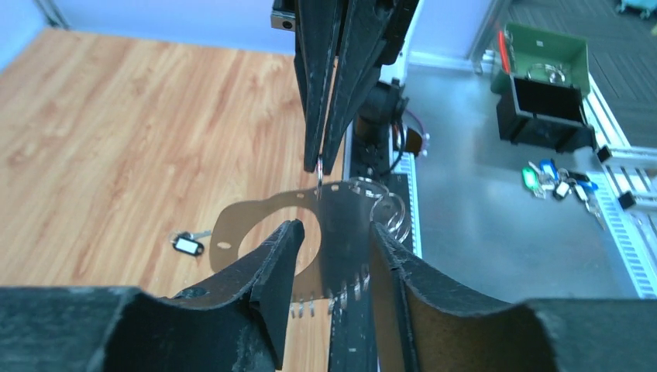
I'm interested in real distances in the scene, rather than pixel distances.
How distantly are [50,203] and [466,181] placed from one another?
691mm

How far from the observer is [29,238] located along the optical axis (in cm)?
48.7

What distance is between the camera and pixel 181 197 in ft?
1.787

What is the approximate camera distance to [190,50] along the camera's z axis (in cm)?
75.3

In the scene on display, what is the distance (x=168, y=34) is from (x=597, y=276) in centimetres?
102.2

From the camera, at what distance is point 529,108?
0.700m

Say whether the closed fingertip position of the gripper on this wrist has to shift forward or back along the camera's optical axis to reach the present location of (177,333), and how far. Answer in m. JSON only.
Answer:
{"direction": "back", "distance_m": 0.108}

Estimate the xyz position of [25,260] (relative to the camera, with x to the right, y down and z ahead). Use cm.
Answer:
(-43.8, 10.1, 46.9)

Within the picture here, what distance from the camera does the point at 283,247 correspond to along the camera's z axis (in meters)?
0.110

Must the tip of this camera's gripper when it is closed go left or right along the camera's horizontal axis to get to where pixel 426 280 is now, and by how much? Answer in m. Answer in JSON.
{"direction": "right", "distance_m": 0.025}

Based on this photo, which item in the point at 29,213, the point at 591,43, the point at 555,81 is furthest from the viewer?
the point at 591,43

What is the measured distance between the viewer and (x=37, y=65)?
2.259 feet

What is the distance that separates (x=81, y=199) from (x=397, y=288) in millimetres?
612

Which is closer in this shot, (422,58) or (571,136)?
(571,136)

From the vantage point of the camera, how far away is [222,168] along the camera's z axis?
0.583 metres

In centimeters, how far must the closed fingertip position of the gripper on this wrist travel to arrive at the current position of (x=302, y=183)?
43.4

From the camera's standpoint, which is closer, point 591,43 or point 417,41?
point 417,41

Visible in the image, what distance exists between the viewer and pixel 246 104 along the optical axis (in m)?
0.673

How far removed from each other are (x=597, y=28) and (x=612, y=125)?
8.630 feet

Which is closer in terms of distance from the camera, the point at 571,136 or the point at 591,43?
the point at 571,136

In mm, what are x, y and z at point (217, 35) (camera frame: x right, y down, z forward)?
(-288, -378, 817)

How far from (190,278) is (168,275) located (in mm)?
36

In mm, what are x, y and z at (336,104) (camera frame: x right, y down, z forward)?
(1, -39, 155)

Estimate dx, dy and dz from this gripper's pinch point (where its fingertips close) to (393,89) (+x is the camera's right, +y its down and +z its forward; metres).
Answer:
(0.091, -0.168, 0.356)

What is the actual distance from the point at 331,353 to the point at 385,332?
37.9 centimetres

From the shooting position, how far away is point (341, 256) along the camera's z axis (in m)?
0.172

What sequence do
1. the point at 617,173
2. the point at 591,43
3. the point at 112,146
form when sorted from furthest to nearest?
the point at 591,43, the point at 617,173, the point at 112,146
